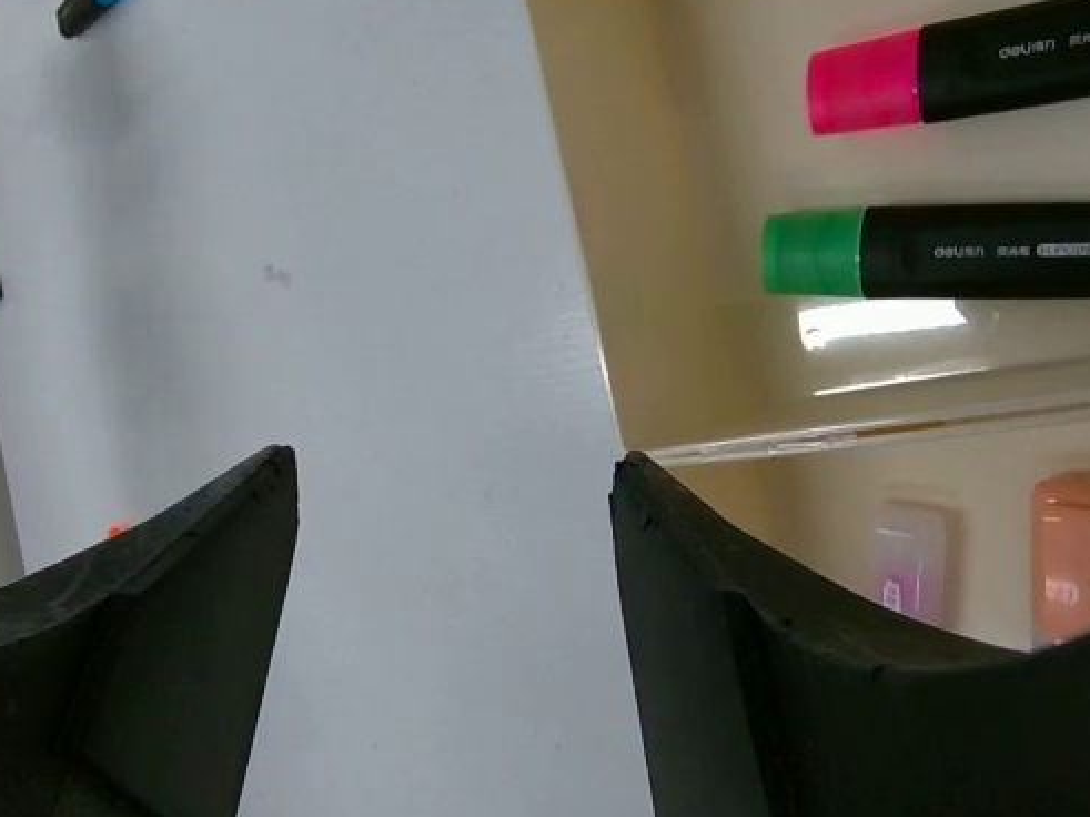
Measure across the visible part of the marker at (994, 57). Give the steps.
Physical size ≈ 2.6 cm
Opposite edges: (986, 14), (1004, 110)
Size in the image = √((1004 - 986)² + (110 - 14)²) = 98 px
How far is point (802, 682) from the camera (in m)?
0.059
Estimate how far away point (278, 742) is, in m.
0.572
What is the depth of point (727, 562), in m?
0.094
